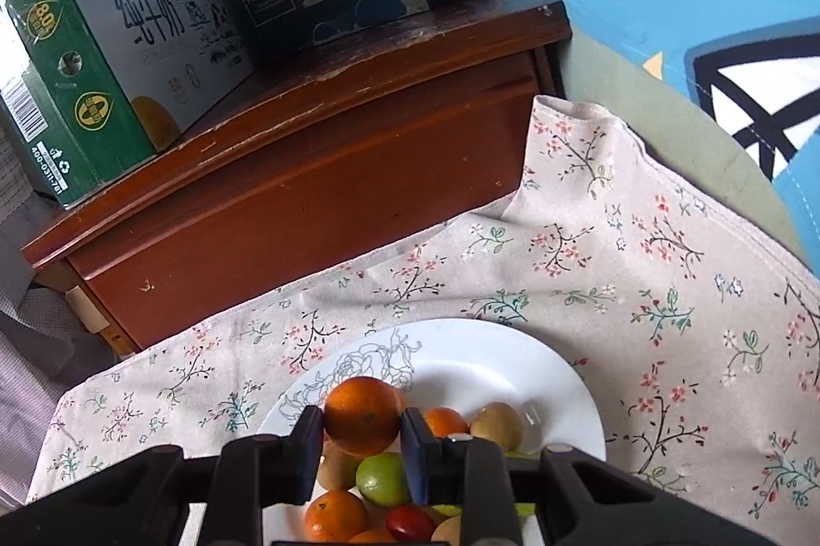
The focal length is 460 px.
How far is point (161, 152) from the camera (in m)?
0.297
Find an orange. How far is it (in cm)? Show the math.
Pixel: (363, 408)
Opposite edges: (354, 455), (369, 377)
Apparent size = √((369 − 354)² + (455 − 377)²) = 79 px
Actual size ≈ 2.5 cm
Depth = focal length × actual size ÷ apparent size = 460 × 2.5 ÷ 79 = 14.6 cm
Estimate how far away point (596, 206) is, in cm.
29.2
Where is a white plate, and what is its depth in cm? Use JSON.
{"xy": [462, 363], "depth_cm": 26.6}
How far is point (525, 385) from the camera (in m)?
0.236
